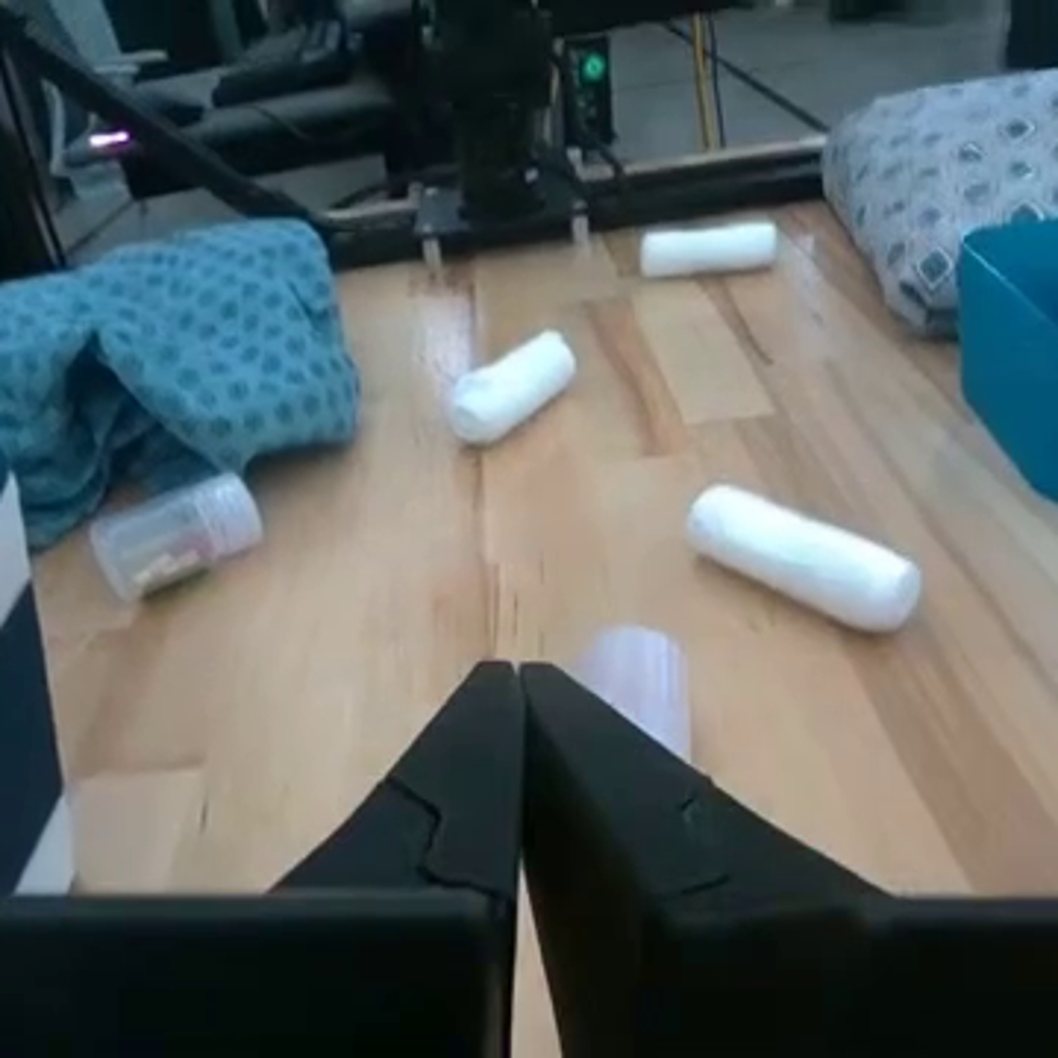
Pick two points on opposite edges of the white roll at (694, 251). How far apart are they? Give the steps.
Real size ≈ 8.0 cm
Edge pixels: (640, 257), (778, 242)
Size in the image = √((778 - 640)² + (257 - 242)²) = 139 px
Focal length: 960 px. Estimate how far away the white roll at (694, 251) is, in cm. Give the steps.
Depth = focal length × real size / size in the image = 960 × 8.0 / 139 = 55.3 cm
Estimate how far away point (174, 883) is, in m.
0.263
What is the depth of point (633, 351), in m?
0.507
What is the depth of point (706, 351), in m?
0.493
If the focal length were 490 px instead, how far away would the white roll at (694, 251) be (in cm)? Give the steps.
Depth = focal length × real size / size in the image = 490 × 8.0 / 139 = 28.2 cm
